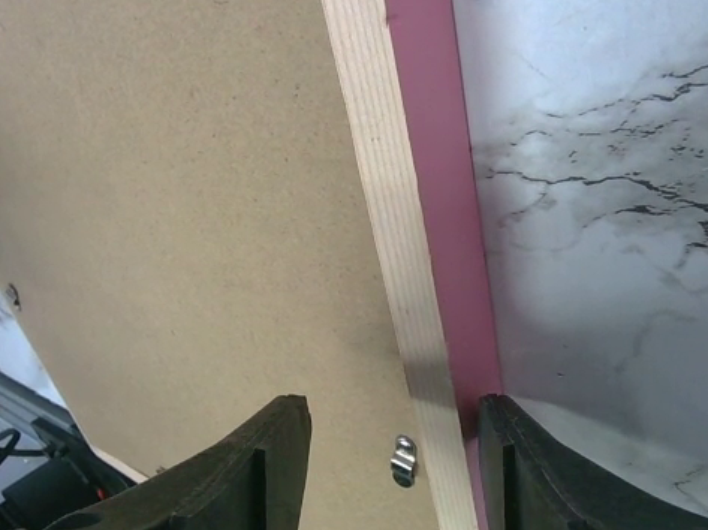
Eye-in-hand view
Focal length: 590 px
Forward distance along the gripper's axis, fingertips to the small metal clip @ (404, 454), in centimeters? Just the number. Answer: 0.7
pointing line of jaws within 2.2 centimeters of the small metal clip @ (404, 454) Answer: No
